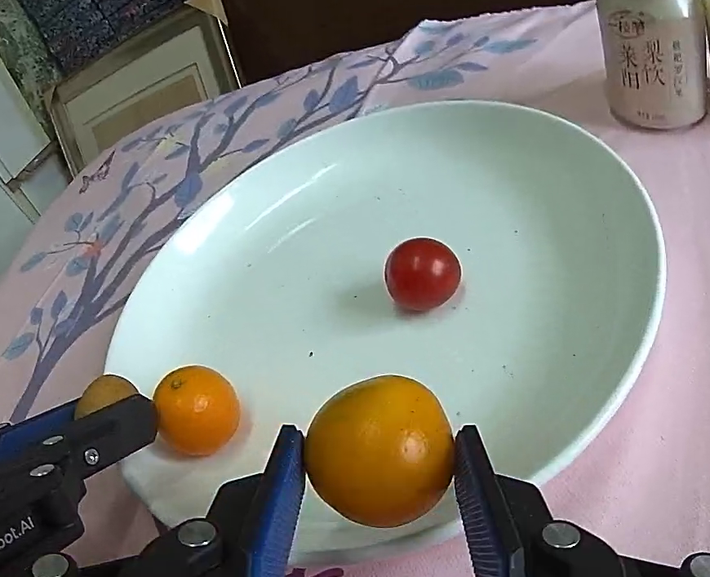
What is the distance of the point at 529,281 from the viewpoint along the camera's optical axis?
20.5 cm

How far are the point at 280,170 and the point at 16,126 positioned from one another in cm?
136.8

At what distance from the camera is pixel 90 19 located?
3.802 feet

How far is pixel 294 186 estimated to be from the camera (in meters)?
0.31

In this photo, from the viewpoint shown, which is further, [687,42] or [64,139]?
[64,139]

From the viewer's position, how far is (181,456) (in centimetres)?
19.5

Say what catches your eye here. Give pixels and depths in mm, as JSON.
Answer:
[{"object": "large orange", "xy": [379, 451], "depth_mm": 106}, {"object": "small orange", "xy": [198, 410], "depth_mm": 178}]

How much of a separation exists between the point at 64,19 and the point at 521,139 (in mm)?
1513

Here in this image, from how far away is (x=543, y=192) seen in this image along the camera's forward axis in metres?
0.23

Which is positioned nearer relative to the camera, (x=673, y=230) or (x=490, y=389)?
(x=490, y=389)

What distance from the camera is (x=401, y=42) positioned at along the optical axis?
1.460 ft

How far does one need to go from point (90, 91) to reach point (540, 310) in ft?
4.54

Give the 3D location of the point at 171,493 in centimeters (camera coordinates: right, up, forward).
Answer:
(-6.9, -7.5, 16.8)

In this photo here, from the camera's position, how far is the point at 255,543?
0.07 m

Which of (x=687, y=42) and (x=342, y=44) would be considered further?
(x=342, y=44)

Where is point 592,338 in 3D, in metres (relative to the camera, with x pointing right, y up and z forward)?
(0.084, -0.017, 0.164)

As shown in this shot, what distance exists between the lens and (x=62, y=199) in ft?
1.86

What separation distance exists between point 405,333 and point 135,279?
0.722 ft
